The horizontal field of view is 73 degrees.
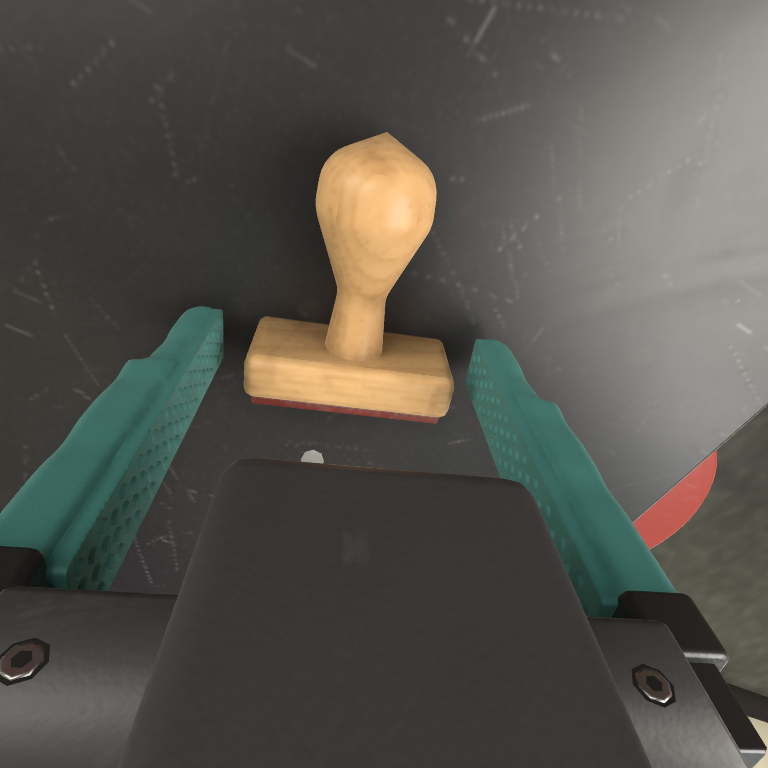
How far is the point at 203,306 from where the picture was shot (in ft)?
0.515

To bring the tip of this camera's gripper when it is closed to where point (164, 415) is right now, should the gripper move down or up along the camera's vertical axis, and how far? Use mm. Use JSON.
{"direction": "down", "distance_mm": 19}

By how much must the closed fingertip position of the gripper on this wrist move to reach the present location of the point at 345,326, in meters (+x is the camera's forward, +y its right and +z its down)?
(-0.019, 0.000, -0.005)

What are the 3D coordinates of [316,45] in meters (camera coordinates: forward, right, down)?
(0.131, -0.017, -0.086)

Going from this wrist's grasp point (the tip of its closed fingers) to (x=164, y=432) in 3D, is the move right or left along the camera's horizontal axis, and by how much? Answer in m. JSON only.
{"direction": "left", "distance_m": 0.036}

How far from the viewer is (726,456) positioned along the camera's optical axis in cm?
120.5

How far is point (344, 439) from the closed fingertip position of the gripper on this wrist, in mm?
45

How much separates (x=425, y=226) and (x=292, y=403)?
6.4cm

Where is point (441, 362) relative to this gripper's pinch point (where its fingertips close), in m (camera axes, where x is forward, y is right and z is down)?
(-0.007, 0.029, 0.005)

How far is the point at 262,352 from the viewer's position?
0.148 meters

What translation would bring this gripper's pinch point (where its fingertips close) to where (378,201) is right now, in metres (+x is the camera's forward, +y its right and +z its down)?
(-0.046, 0.010, -0.031)

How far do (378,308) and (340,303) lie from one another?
0.036 ft

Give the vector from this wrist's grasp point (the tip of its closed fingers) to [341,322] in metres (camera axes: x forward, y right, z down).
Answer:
(-0.019, -0.001, -0.006)

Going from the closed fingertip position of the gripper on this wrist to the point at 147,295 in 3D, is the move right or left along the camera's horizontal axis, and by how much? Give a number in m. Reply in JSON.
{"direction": "left", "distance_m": 0.064}

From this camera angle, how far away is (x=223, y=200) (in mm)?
150

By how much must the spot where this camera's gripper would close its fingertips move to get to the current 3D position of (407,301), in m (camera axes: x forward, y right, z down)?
(0.002, 0.019, -0.015)

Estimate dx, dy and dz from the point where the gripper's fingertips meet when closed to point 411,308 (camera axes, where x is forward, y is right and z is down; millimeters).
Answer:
(3, 20, -13)

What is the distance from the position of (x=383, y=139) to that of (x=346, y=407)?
0.075 meters

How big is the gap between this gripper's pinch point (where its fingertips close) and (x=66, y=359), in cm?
9.7

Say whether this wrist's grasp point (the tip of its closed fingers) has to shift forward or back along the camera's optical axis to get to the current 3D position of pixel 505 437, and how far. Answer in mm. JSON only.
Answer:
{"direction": "back", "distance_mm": 38}
